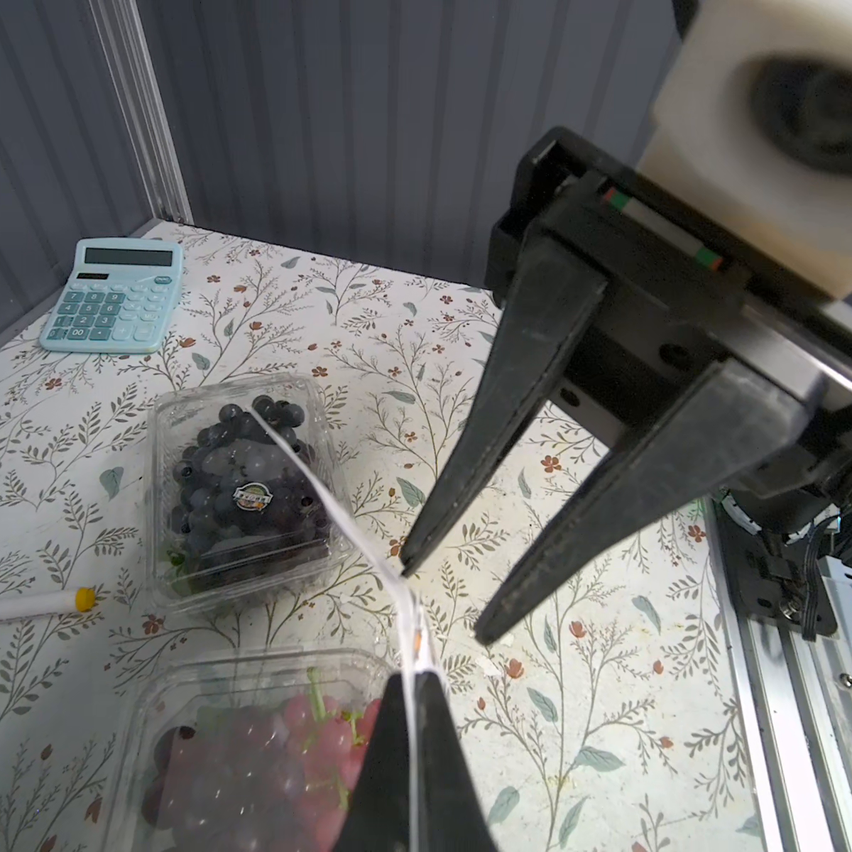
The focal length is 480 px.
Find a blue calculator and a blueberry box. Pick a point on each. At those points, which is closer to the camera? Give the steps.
Blue calculator: at (118, 299), depth ≈ 52.4 cm
Blueberry box: at (241, 530), depth ≈ 31.1 cm
Comparison: 31.1 < 52.4
Closer to the camera: blueberry box
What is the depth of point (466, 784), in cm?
6.7
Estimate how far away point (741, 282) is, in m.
0.104
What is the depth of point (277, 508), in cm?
32.2
